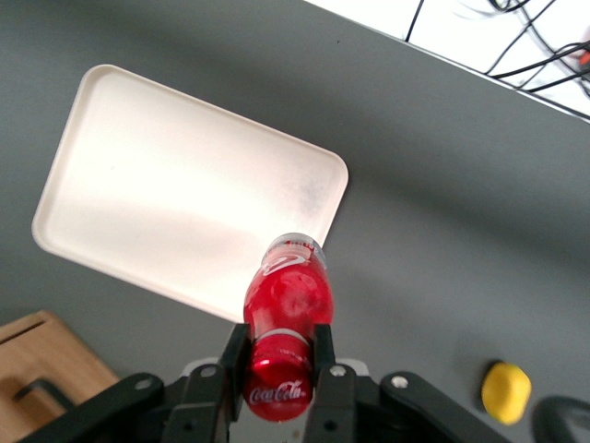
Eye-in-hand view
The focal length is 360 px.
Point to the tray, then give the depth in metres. 167,194, 0.496 meters
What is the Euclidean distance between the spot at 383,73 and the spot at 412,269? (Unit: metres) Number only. 0.281
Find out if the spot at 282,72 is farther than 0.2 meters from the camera Yep.
